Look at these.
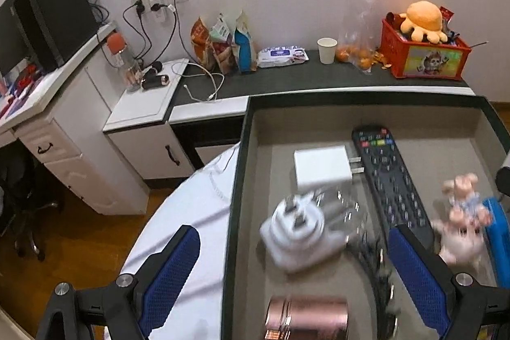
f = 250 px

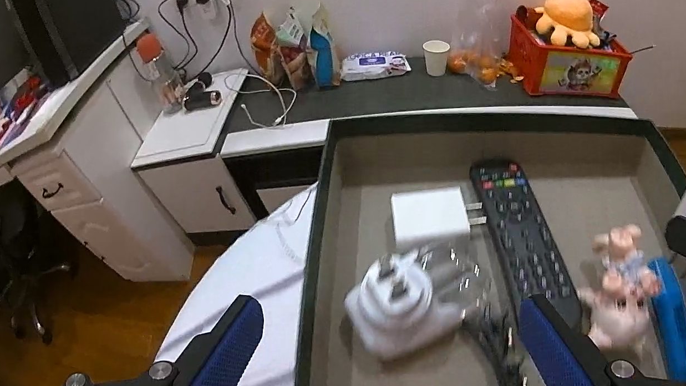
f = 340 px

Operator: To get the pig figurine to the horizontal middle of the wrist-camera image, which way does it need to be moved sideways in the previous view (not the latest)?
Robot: Left
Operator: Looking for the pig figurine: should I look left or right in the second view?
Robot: Right
